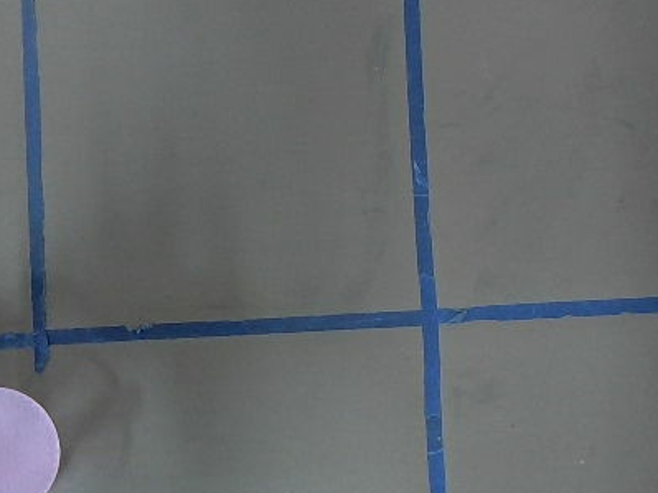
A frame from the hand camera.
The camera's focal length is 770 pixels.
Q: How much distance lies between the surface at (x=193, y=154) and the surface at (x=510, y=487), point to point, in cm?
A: 29 centimeters
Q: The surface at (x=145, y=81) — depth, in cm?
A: 49 centimeters
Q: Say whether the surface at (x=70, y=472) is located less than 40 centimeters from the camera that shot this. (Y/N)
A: N
